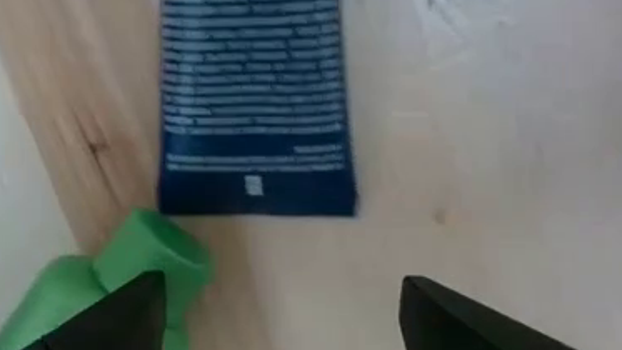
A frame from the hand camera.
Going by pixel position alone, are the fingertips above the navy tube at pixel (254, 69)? No
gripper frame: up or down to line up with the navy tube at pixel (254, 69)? Up
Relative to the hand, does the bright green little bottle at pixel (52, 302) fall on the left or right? Left
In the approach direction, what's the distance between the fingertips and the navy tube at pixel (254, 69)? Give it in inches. 0.5 inches
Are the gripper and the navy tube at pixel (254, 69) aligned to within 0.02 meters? No
